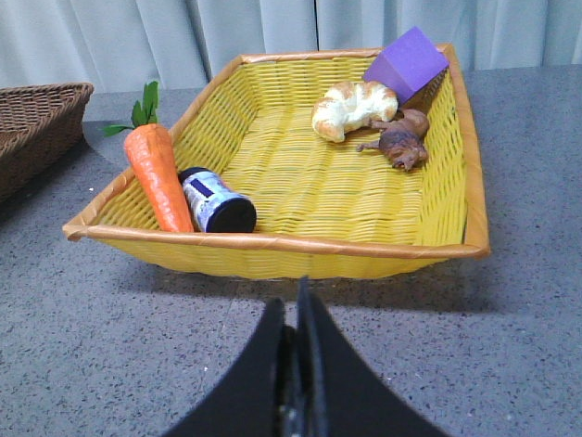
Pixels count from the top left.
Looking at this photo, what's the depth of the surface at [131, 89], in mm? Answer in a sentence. The camera is 813 mm from the surface at [131, 89].
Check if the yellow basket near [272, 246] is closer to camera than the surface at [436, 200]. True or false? true
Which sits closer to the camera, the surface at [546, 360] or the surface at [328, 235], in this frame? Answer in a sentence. The surface at [546, 360] is closer to the camera.
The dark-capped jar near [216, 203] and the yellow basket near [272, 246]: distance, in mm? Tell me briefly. Around 88 mm.
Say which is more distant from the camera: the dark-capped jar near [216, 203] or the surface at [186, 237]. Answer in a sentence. I'd go with the dark-capped jar near [216, 203].
